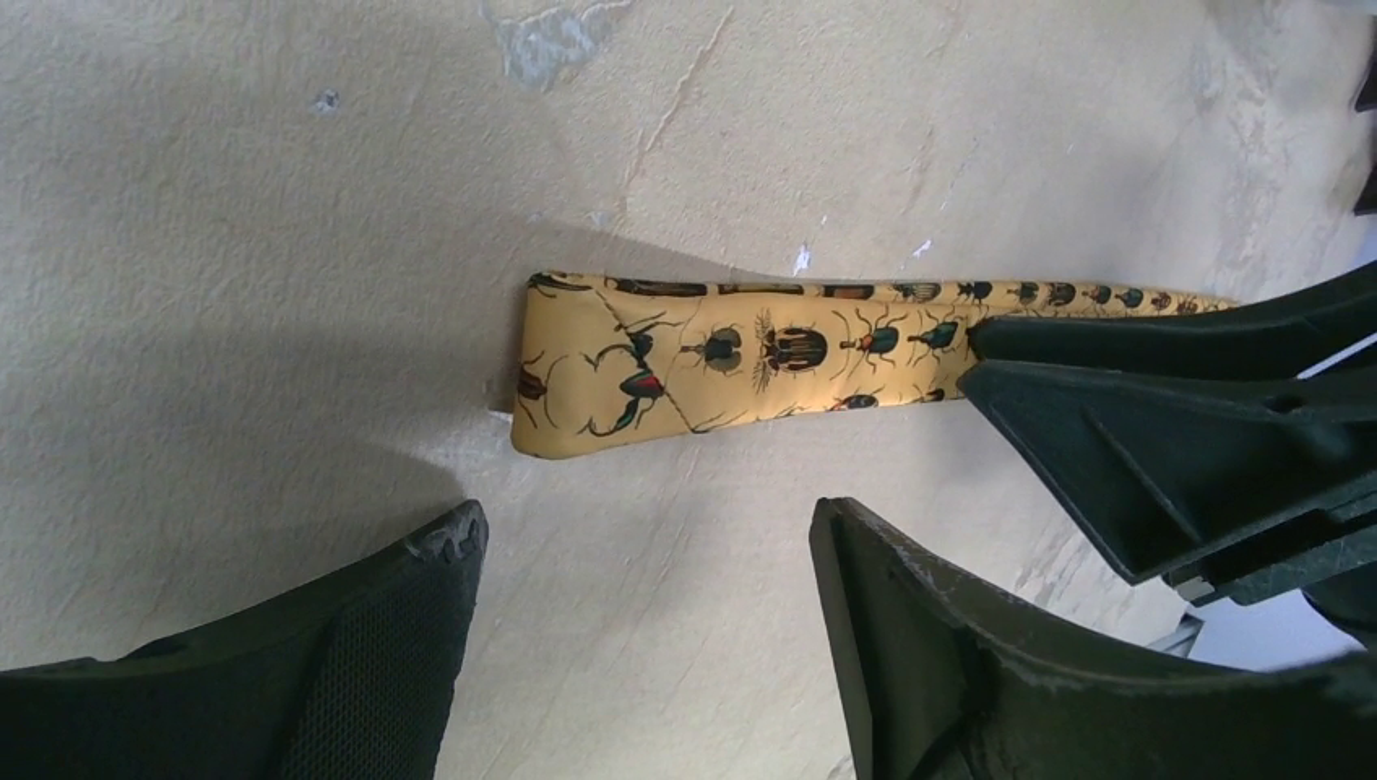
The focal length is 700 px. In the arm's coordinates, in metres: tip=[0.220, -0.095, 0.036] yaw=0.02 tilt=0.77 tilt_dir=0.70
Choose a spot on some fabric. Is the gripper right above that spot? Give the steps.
Fabric: at (656, 358)
Going straight down, the gripper lands at: (593, 464)
Offset right in the picture ~ 0.008 m
Offset up in the picture ~ 0.030 m
Picture right, in the arm's axes = (cos(yaw), sin(yaw)) = (cos(0.02), sin(0.02)) = (1.000, 0.020)
Picture up, in the arm's axes = (-sin(yaw), cos(yaw)) = (-0.020, 1.000)
Move = offset right * picture right + offset up * picture up = 0.008 * (1.000, 0.020) + 0.030 * (-0.020, 1.000) = (0.007, 0.030) m
Target = tip + move = (0.220, -0.095) + (0.007, 0.030) = (0.227, -0.065) m
Distance to move = sqrt(0.007**2 + 0.030**2) = 0.031 m
Lined up (within 0.02 m)? 0.031 >= 0.02, so no
